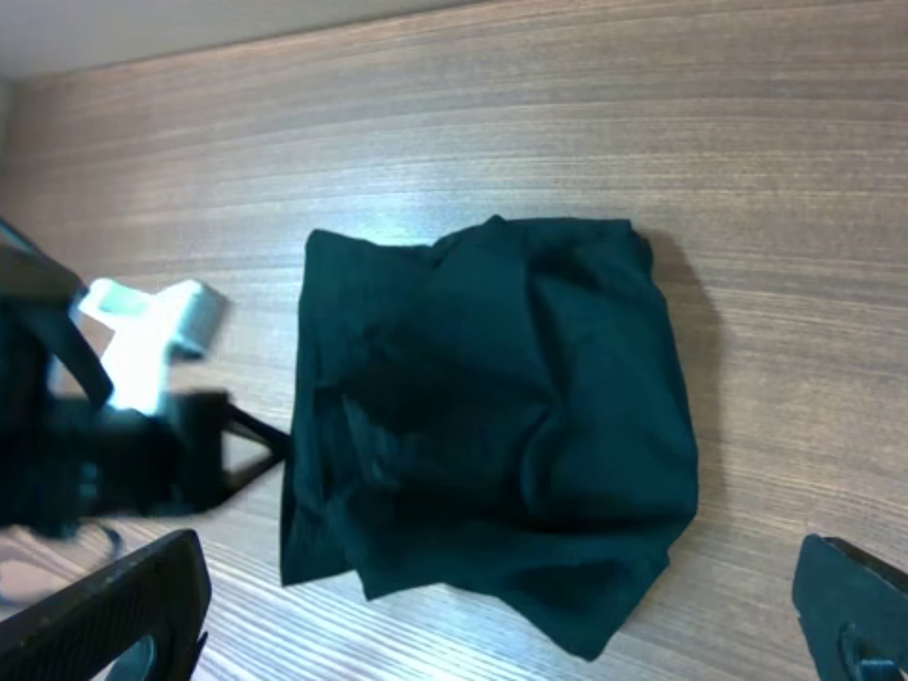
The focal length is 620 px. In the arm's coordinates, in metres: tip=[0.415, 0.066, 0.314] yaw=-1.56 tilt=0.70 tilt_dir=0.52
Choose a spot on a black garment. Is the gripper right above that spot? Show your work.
Black garment: at (492, 466)
Going straight down, the gripper lands at: (710, 474)
Offset right in the image ≈ -0.132 m
Offset up in the image ≈ 0.003 m
Image right, in the arm's axes = (cos(yaw), sin(yaw)) = (cos(-1.56), sin(-1.56)) = (0.011, -1.000)
Image up, in the arm's axes = (-sin(yaw), cos(yaw)) = (1.000, 0.011)
Move = offset right * image right + offset up * image up = -0.132 * (0.011, -1.000) + 0.003 * (1.000, 0.011) = (0.002, 0.132) m
Target = tip + move = (0.415, 0.066) + (0.002, 0.132) = (0.417, 0.198) m
Length of the move = sqrt(0.002^2 + 0.132^2) = 0.132 m
Lined up (within 0.02 m)? 0.132 >= 0.02, so no
